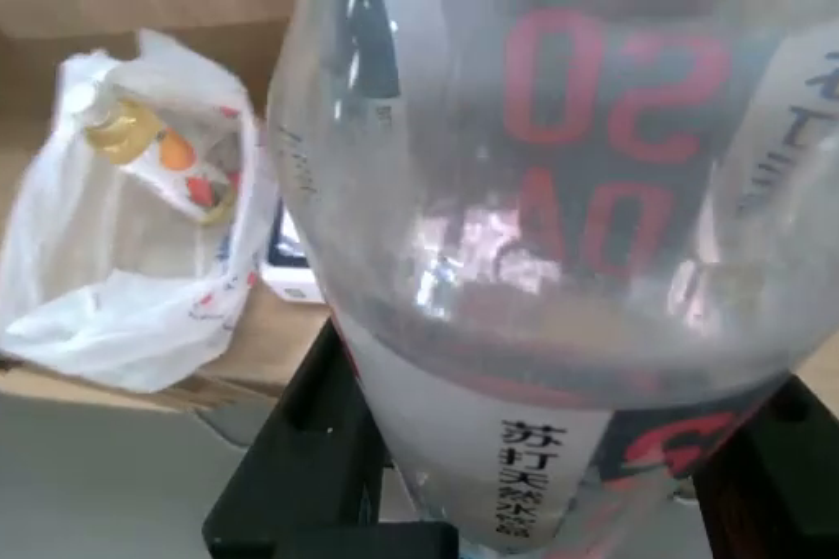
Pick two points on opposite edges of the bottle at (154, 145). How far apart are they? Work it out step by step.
Actual size ≈ 5.7 cm
Endpoints: (134, 174), (168, 127)
Size in pixels = sqrt((168 - 134)^2 + (174 - 127)^2) = 58 px
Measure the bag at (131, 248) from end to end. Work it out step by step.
Actual size ≈ 33.3 cm
Endpoints: (87, 378), (199, 55)
Size in pixels = sqrt((199 - 87)^2 + (378 - 55)^2) = 342 px
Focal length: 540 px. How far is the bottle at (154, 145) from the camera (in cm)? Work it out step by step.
Distance from the camera = focal length * actual size / size in pixels = 540 * 5.7 / 58 = 53.1 cm
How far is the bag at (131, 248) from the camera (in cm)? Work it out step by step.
Distance from the camera = focal length * actual size / size in pixels = 540 * 33.3 / 342 = 52.6 cm
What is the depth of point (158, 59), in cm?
52.9
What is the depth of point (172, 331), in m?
0.508
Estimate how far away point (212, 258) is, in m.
0.602
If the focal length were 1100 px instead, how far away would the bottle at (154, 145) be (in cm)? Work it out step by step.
Distance from the camera = focal length * actual size / size in pixels = 1100 * 5.7 / 58 = 108.1 cm
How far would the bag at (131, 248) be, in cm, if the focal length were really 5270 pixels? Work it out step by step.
Distance from the camera = focal length * actual size / size in pixels = 5270 * 33.3 / 342 = 513.1 cm
